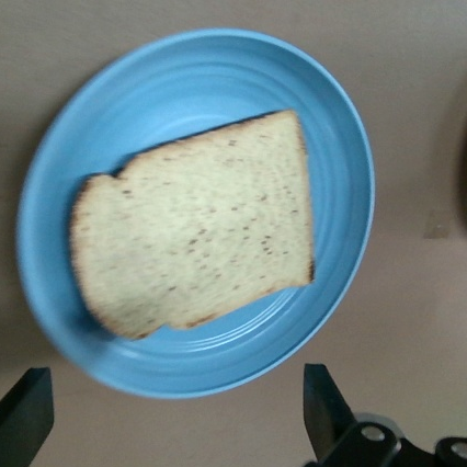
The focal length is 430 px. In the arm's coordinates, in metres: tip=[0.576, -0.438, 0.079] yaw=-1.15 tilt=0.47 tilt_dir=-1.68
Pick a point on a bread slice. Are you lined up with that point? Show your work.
Bread slice: at (195, 225)
Where the gripper would land: (137, 299)
Offset right in the picture ≈ 0.034 m
Offset up in the picture ≈ 0.035 m
Picture right, in the arm's axes = (cos(yaw), sin(yaw)) = (cos(-1.15), sin(-1.15)) = (0.408, -0.913)
Picture up, in the arm's axes = (-sin(yaw), cos(yaw)) = (0.913, 0.408)
Move = offset right × picture right + offset up × picture up = 0.034 × (0.408, -0.913) + 0.035 × (0.913, 0.408) = (0.046, -0.017) m
Goal = tip + move = (0.576, -0.438) + (0.046, -0.017) = (0.622, -0.455) m
Length of the move = √(0.046² + (-0.017)²) = 0.049 m
Lined up (within 0.02 m)? 0.049 ≥ 0.02, so no
